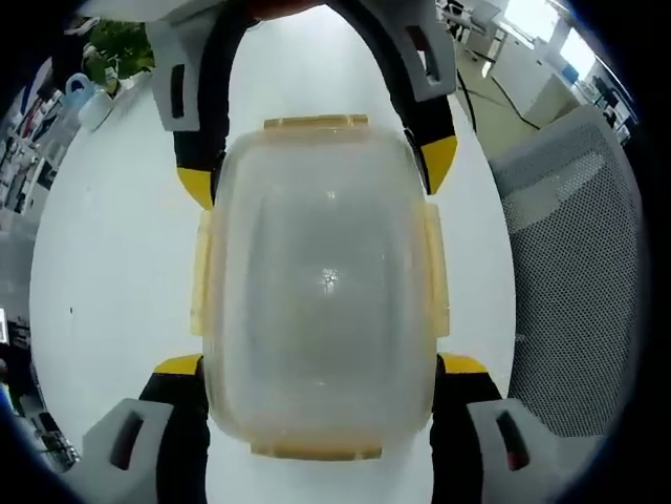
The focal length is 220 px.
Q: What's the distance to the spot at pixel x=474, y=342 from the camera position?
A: 15.1 cm
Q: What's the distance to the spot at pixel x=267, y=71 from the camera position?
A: 24.0 cm
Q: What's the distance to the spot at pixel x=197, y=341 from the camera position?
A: 15.6 cm
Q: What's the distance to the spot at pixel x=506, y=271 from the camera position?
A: 16.5 cm
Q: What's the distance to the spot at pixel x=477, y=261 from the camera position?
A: 16.8 cm
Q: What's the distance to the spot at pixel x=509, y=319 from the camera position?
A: 15.4 cm
